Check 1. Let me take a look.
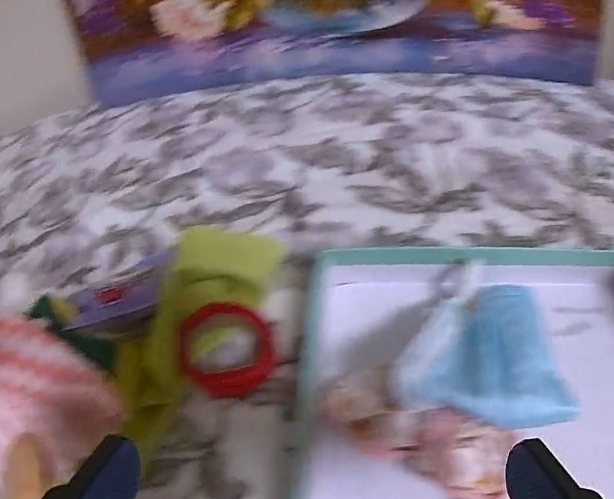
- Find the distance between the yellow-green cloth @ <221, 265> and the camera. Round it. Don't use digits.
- twenty-five centimetres
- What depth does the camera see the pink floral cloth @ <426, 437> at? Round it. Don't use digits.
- eighteen centimetres
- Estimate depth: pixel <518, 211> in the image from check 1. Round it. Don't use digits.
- twenty-nine centimetres
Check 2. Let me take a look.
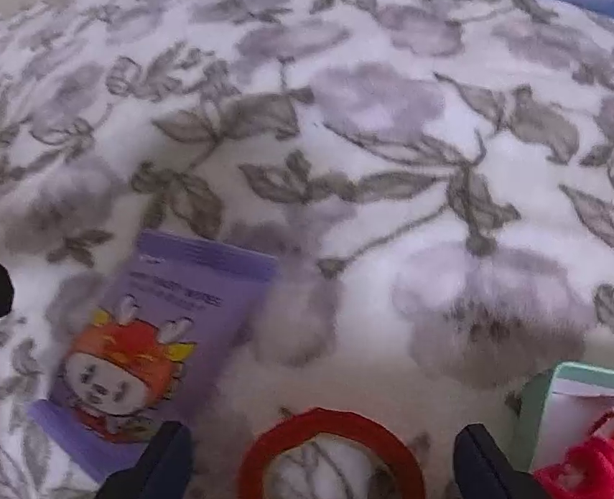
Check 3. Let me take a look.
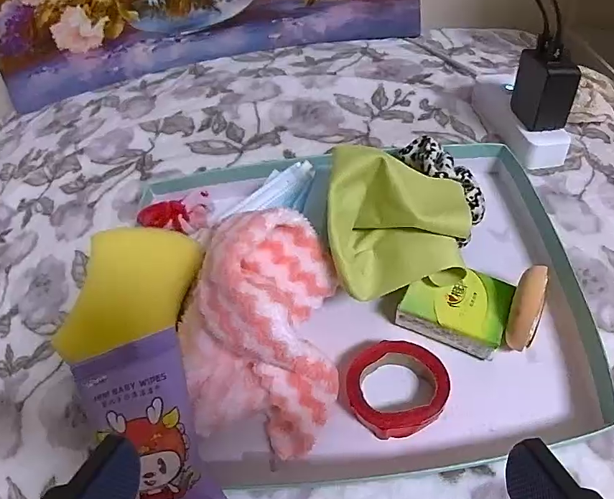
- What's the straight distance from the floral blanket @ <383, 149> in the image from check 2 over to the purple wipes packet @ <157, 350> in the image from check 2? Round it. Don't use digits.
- thirteen centimetres
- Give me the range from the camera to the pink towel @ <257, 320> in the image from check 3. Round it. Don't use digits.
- twenty-one centimetres
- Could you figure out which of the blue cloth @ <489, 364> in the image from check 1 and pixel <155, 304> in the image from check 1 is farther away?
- pixel <155, 304> in the image from check 1
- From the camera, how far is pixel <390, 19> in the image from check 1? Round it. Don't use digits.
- forty-one centimetres
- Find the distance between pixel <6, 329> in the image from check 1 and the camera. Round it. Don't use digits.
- twenty centimetres
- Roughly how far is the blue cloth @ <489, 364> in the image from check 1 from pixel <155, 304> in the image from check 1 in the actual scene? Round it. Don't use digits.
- seventeen centimetres
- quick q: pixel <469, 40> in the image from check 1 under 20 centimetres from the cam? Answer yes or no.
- no
